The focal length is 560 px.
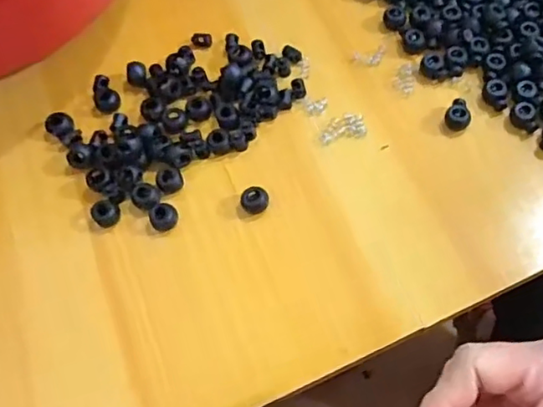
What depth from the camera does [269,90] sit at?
1.320 ft

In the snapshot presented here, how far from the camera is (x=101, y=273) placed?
37.7 centimetres

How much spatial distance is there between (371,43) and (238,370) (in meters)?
0.255

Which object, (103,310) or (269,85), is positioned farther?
(269,85)

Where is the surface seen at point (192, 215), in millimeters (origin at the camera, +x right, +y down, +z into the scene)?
(-50, 8, 384)

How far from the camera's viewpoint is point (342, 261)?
0.349 metres

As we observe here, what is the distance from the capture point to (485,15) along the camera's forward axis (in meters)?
0.395

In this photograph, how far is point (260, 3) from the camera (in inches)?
17.97

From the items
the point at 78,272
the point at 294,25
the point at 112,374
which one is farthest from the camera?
the point at 294,25

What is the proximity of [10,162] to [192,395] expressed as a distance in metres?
0.216

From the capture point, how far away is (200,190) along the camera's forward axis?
390 mm

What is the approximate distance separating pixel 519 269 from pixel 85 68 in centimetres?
34.3

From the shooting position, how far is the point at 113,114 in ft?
1.389

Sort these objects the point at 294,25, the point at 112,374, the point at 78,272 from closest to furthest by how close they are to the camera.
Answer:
the point at 112,374
the point at 78,272
the point at 294,25

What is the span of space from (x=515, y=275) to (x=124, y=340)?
0.796 feet

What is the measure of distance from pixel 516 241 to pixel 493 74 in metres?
0.123

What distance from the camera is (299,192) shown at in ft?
1.235

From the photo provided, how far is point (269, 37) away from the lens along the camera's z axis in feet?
1.426

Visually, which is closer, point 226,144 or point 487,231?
point 487,231

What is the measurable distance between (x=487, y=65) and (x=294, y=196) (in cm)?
16.9

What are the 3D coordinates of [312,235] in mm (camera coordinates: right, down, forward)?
(27, 20, 360)

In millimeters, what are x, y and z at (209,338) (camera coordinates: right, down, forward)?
(-35, 81, 343)
